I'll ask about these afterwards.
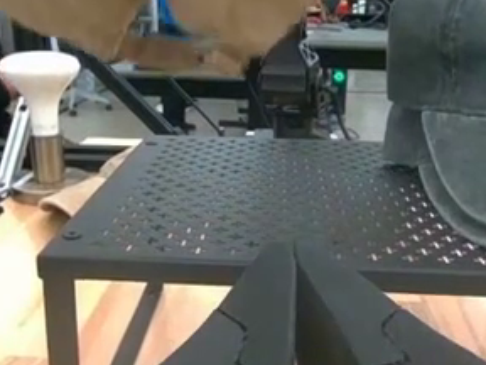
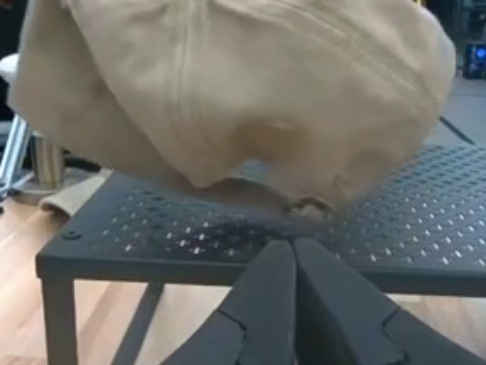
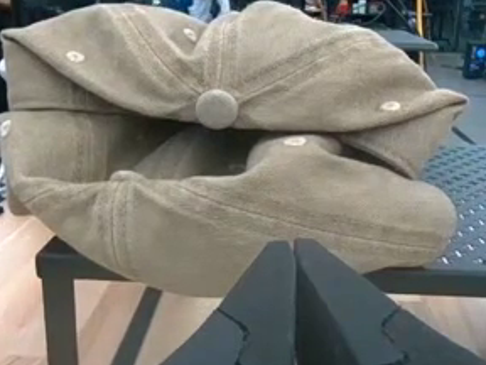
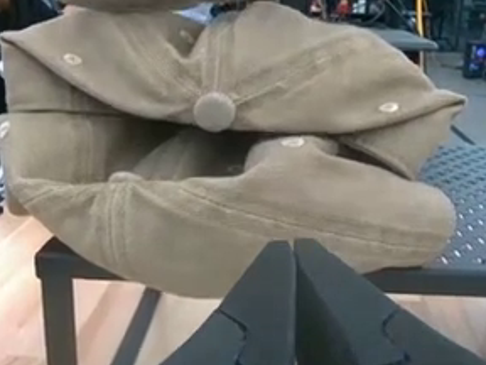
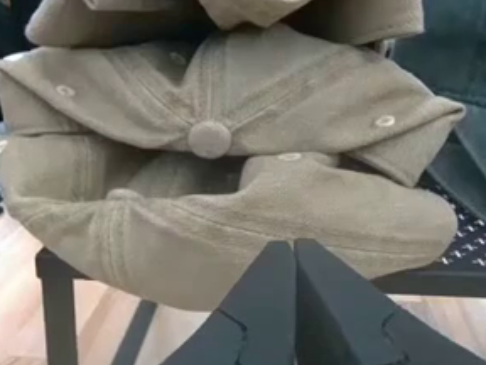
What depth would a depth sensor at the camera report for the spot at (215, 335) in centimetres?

approximately 6.7 cm

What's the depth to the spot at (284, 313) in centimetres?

approximately 7.4 cm

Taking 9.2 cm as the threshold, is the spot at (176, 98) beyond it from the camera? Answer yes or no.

yes

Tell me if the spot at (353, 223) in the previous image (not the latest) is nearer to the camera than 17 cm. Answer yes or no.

no

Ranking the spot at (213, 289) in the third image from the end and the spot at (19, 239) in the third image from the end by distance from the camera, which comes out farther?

the spot at (19, 239) in the third image from the end

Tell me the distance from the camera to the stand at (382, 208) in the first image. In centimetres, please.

approximately 30.0 cm

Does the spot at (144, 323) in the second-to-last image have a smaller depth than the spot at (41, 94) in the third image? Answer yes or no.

no

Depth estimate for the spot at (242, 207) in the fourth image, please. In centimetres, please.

approximately 19.9 cm

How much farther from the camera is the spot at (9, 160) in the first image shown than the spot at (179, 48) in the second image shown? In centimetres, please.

49.9 cm

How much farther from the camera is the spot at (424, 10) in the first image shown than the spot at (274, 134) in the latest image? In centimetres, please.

10.8 cm

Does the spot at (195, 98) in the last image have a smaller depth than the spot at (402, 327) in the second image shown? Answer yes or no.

no

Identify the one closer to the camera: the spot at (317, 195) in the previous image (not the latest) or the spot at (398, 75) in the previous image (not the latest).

the spot at (317, 195) in the previous image (not the latest)

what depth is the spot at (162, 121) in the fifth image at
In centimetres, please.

approximately 20.6 cm

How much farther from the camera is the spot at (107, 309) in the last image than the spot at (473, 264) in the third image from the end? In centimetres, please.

21.3 cm

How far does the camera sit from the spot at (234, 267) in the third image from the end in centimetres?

approximately 21.1 cm

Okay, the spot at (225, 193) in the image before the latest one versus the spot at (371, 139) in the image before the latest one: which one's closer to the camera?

the spot at (225, 193) in the image before the latest one

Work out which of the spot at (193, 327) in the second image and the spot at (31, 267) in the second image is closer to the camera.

the spot at (193, 327) in the second image

